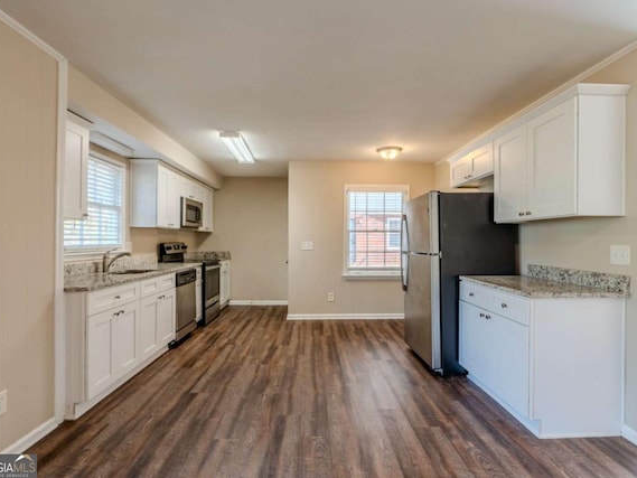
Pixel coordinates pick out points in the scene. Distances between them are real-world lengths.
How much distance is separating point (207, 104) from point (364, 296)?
3498 mm

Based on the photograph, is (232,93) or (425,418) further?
(232,93)

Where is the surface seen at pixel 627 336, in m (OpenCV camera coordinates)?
(1.96, 0.62, 2.04)

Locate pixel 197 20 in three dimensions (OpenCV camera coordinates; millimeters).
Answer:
(-686, -1240, 1856)

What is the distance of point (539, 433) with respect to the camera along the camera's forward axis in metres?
2.06

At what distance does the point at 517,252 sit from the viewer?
306cm

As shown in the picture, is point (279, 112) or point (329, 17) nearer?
point (329, 17)

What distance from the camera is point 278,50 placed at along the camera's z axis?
2.14 metres

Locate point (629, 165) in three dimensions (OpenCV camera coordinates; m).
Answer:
(1.98, -0.47, 2.04)

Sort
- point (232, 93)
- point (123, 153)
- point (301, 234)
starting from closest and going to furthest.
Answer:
point (232, 93), point (123, 153), point (301, 234)

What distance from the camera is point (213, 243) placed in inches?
249

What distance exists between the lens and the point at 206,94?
2785 mm

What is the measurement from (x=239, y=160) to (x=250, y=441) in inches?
148

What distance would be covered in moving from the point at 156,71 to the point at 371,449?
9.72 feet

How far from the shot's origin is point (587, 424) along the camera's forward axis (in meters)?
2.06

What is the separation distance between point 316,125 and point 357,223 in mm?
2028

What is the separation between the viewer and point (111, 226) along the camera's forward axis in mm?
3754

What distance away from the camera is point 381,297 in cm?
515

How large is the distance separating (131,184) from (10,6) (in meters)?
2.47

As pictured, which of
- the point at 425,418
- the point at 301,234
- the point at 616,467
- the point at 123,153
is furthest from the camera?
the point at 301,234

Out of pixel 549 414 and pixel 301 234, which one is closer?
pixel 549 414

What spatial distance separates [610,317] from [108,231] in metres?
4.57

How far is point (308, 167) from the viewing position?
5.14 meters
